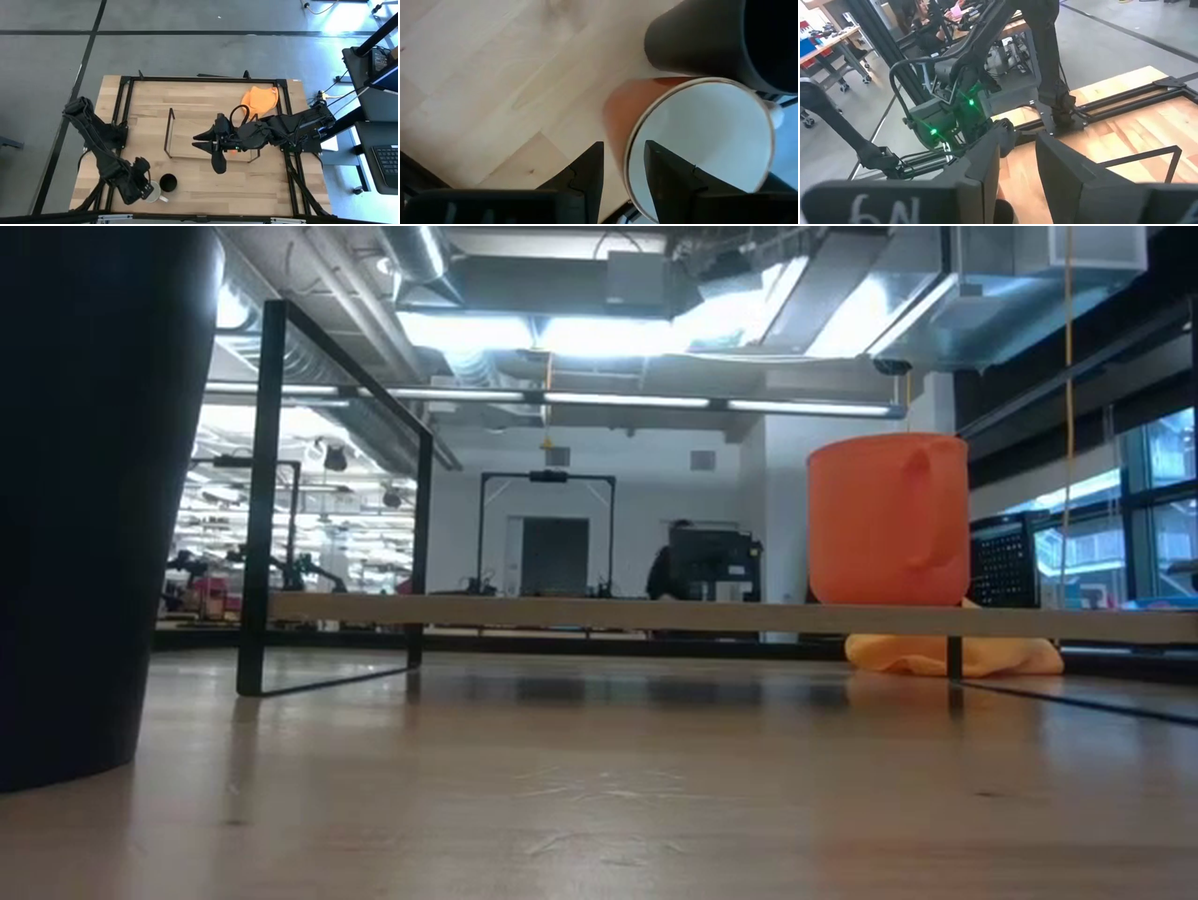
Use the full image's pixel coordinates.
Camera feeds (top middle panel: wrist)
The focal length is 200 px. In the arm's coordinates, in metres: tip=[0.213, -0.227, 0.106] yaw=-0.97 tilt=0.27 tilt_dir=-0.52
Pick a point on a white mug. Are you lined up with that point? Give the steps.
White mug: at (705, 143)
Spot straight below the gripper: (583, 106)
Offset right in the picture ≈ 0.065 m
Offset up in the picture ≈ -0.007 m
Picture right, in the arm's axes = (cos(yaw), sin(yaw)) = (cos(-0.97), sin(-0.97)) = (0.565, -0.825)
Picture up, in the arm's axes = (-sin(yaw), cos(yaw)) = (0.825, 0.565)
Move = offset right · picture right + offset up · picture up = 0.065 · (0.565, -0.825) + (-0.007) · (0.825, 0.565) = (0.031, -0.058) m
Target = tip + move = (0.213, -0.227) + (0.031, -0.058) = (0.244, -0.285) m
Distance to move = √(0.031² + (-0.058)²) = 0.066 m
Lined up (within 0.02 m)? 0.066 ≥ 0.02, so no
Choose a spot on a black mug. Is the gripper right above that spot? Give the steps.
Black mug: at (698, 37)
Spot straight below the gripper: (583, 106)
Offset right in the picture ≈ 0.067 m
Offset up in the picture ≈ 0.063 m
Picture right, in the arm's axes = (cos(yaw), sin(yaw)) = (cos(-0.97), sin(-0.97)) = (0.565, -0.825)
Picture up, in the arm's axes = (-sin(yaw), cos(yaw)) = (0.825, 0.565)
Move = offset right · picture right + offset up · picture up = 0.067 · (0.565, -0.825) + 0.063 · (0.825, 0.565) = (0.090, -0.020) m
Target = tip + move = (0.213, -0.227) + (0.090, -0.020) = (0.303, -0.247) m
Distance to move = √(0.090² + (-0.020)²) = 0.092 m
Lined up (within 0.02 m)? 0.092 ≥ 0.02, so no
